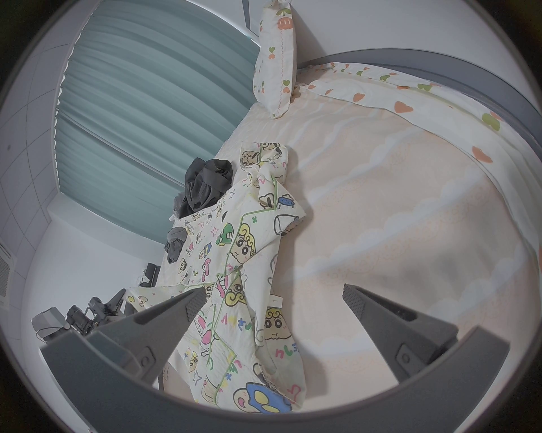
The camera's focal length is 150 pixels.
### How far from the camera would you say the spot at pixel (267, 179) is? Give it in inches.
Looks like 7.5 inches.

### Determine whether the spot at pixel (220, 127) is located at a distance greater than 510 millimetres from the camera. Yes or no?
yes

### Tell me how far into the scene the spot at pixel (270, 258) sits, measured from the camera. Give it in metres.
Maybe 0.155 metres.

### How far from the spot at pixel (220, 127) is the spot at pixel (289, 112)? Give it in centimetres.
Somewhere around 119.3 centimetres.

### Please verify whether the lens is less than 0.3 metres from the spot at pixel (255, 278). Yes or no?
yes

